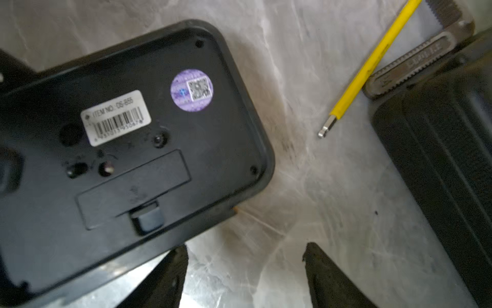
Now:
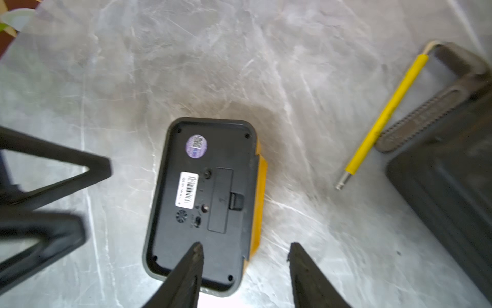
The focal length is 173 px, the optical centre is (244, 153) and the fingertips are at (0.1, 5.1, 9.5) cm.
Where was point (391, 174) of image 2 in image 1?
[377, 123]
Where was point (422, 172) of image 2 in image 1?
[440, 101]
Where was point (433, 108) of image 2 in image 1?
[425, 53]
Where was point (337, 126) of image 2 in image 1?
[324, 59]
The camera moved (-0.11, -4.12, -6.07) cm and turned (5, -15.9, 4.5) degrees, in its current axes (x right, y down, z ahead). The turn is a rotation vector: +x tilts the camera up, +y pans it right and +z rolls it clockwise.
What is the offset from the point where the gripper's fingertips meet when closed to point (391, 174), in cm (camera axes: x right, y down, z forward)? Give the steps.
Match in image 1: (377, 123)
Lens distortion: small
Corrected for the turn = (377, 123) rotated by (-5, 15.9, -4.5) degrees = (470, 116)
Disparity in x = 470 − 391 = 79 px
Pixels from centre = 470 − 244 = 226 px
Depth = (focal length × move right − pixels from centre × move ahead) / disparity = (173 × (-0.11) − 226 × (-6.07)) / 79 = (-19.03 − (-1371.82)) / 79 = 1352.79 / 79 = 17.1 cm
Right of the camera = (x − centre x) × depth / focal length = (391 − 244) × 17.1 / 173 = 14.5 cm
Down from the camera = (y − centre y) × depth / focal length = (174 − 153) × 17.1 / 173 = 2.1 cm
From the fingertips = (right, down, depth) − fingertips = (14.5, 2.1, 17.1) − (0.1, 5.1, 9.5) = (14.4, -3.0, 7.6) cm
Between the fingers? no
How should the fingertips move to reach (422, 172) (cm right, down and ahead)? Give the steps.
Match in image 1: (440, 101)
Lens distortion: small
Corrected for the turn = (440, 101) rotated by (-5, 15.9, -4.5) degrees = (585, 71)
Disparity in x = 585 − 422 = 163 px
Pixels from centre = 585 − 244 = 341 px
Depth = (focal length × move right − pixels from centre × move ahead) / disparity = (173 × (-0.11) − 341 × (-6.07)) / 163 = (-19.03 − (-2069.87)) / 163 = 2050.84 / 163 = 12.6 cm
Right of the camera = (x − centre x) × depth / focal length = (422 − 244) × 12.6 / 173 = 13.0 cm
Down from the camera = (y − centre y) × depth / focal length = (172 − 153) × 12.6 / 173 = 1.4 cm
From the fingertips = (right, down, depth) − fingertips = (13.0, 1.4, 12.6) − (0.1, 5.1, 9.5) = (12.9, -3.7, 3.1) cm
Between the fingers? no
